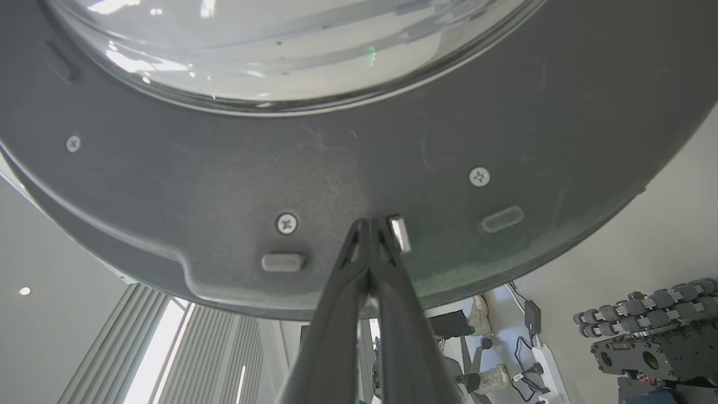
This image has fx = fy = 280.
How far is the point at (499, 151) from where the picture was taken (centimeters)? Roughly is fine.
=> Roughly 13 cm from the viewpoint.
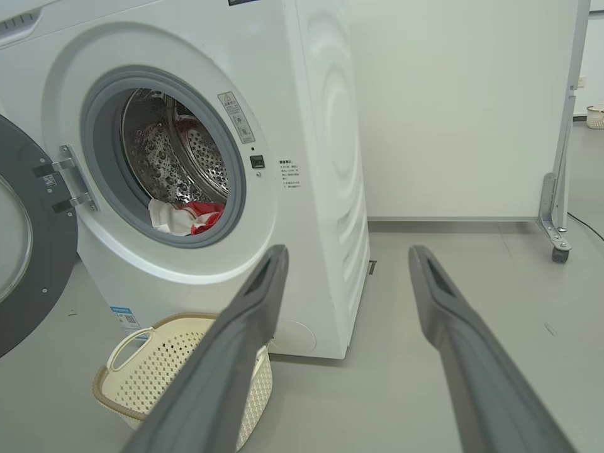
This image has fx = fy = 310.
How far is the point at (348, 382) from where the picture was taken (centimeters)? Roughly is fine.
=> Roughly 64 cm from the viewpoint.
